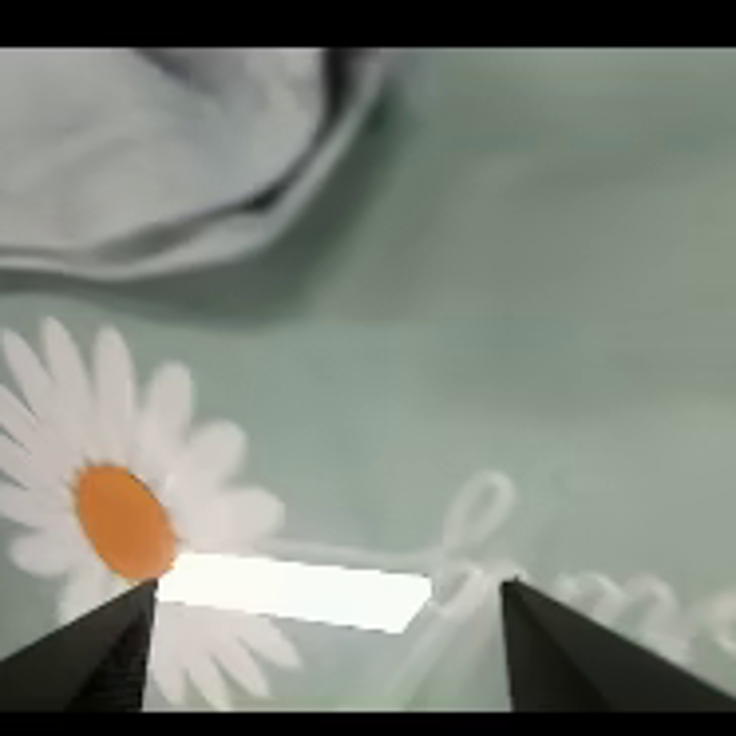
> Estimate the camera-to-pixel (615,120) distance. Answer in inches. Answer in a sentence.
The z-distance from the camera to pixel (615,120) is 6.7 inches.
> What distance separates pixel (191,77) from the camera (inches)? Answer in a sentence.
Pixel (191,77) lies at roughly 8.4 inches from the camera.
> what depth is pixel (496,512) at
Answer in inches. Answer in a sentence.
Pixel (496,512) is at a depth of 8.4 inches.
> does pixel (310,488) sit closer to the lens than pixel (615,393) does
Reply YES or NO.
NO
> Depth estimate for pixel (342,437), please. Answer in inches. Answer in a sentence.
The depth of pixel (342,437) is 9.0 inches.
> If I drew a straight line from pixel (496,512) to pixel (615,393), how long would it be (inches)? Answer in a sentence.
The estimated distance from pixel (615,393) to pixel (496,512) is 1.7 inches.
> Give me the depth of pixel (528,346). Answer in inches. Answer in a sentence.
From where the picture was taken, pixel (528,346) is about 7.7 inches away.
